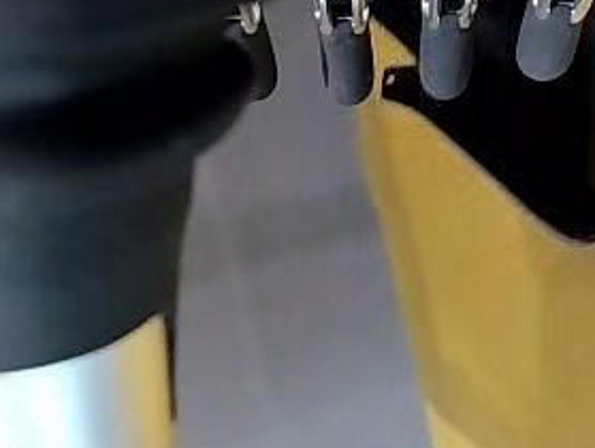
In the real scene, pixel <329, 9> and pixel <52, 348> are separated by 12 cm, point to point.
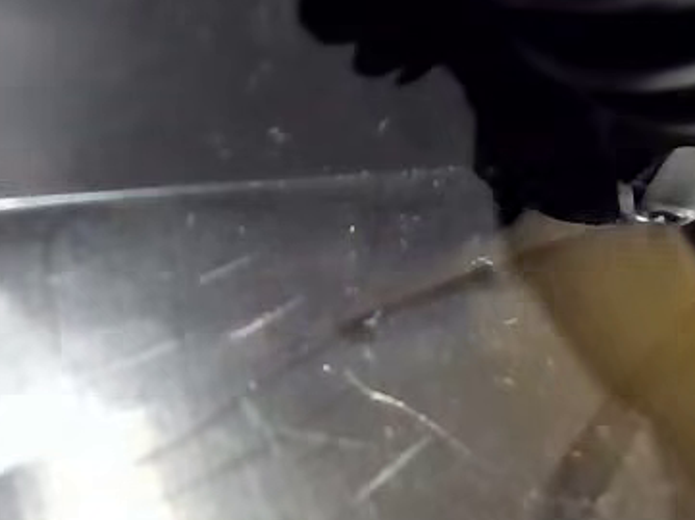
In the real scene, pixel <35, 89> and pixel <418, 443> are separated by 7 cm, point to point.
